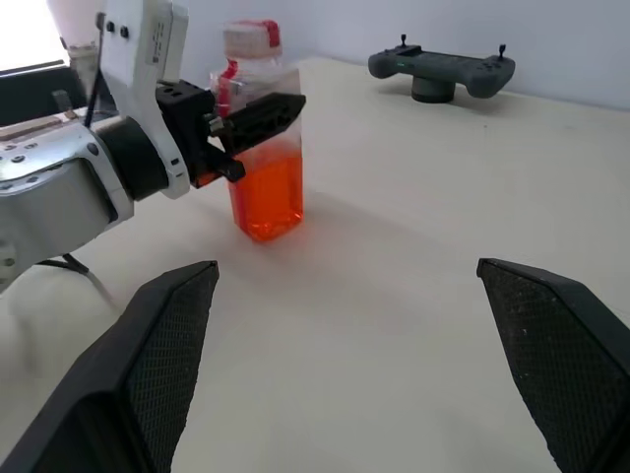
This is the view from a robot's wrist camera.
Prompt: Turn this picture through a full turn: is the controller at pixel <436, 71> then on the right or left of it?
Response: right

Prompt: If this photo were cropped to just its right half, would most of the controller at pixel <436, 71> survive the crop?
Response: yes

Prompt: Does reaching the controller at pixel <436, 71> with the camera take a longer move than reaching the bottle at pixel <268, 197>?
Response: yes

